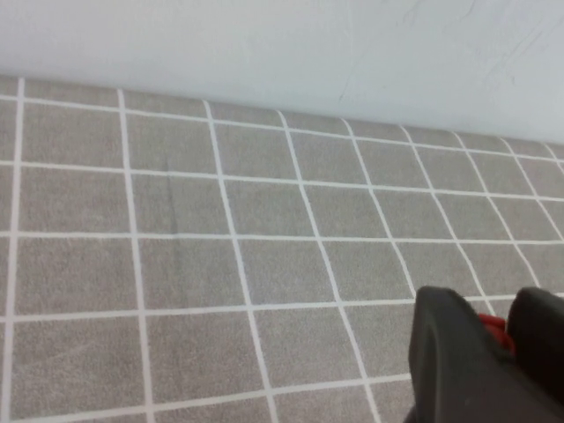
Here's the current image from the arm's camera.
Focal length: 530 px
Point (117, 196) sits twenty-six centimetres from the camera.
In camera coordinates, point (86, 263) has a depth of twenty-four centimetres.
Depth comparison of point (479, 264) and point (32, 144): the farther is point (479, 264).
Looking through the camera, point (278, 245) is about twenty-eight centimetres away.
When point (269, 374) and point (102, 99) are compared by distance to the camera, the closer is point (269, 374).
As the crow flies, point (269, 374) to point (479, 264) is sixteen centimetres.
